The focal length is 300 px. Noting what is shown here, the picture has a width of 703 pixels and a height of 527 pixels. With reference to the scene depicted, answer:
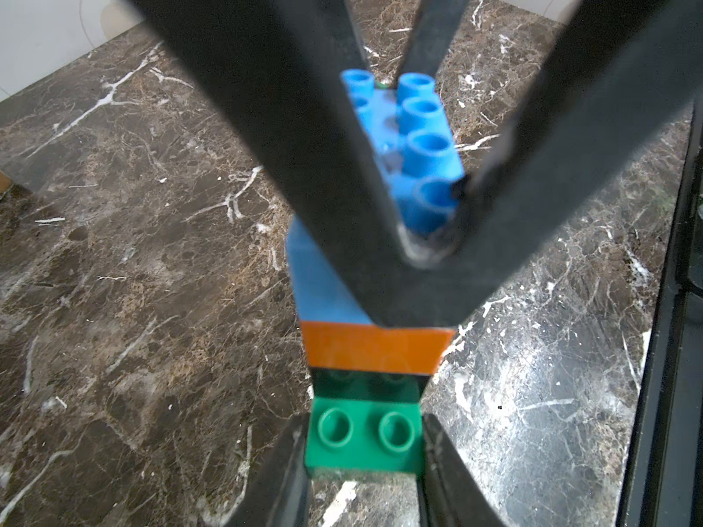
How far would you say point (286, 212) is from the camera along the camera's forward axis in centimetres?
29.9

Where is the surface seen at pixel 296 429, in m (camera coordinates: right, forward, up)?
(-0.016, 0.086, -0.045)

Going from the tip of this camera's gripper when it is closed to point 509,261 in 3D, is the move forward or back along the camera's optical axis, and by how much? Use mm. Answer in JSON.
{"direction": "back", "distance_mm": 59}

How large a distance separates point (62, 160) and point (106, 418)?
0.27 metres

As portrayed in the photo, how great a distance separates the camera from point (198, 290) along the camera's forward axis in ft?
0.87

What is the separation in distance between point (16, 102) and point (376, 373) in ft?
1.76

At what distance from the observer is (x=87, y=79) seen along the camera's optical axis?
15.02 inches

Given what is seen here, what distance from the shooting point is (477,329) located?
250 mm

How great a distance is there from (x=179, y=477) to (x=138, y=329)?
113mm

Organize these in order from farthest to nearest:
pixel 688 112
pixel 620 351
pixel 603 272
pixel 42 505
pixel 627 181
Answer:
pixel 688 112 > pixel 627 181 > pixel 603 272 > pixel 620 351 > pixel 42 505

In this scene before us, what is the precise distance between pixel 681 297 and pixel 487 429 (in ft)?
0.74

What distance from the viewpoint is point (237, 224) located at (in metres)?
0.29

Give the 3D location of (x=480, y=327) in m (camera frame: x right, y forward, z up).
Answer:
(0.112, 0.250, -0.052)

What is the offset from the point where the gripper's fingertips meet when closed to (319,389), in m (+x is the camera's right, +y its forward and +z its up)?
(-0.012, -0.015, 0.018)

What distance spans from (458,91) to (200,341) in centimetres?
39.9

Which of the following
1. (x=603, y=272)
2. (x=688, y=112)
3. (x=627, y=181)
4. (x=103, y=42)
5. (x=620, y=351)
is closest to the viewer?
(x=620, y=351)

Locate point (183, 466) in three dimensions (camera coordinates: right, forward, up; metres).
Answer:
(-0.116, 0.209, -0.132)

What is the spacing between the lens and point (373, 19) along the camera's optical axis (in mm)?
445

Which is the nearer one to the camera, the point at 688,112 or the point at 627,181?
the point at 627,181

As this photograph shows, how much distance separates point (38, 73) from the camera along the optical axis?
384 millimetres

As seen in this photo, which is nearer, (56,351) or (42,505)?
(42,505)

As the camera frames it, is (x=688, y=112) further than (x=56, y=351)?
Yes

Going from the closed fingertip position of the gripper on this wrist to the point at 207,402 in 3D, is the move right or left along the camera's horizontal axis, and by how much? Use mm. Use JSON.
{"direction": "left", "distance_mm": 112}

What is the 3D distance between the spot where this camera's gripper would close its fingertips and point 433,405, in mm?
152

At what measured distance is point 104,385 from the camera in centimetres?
23.2

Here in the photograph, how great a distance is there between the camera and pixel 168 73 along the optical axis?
0.39 meters

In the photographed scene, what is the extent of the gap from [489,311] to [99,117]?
18.49 inches
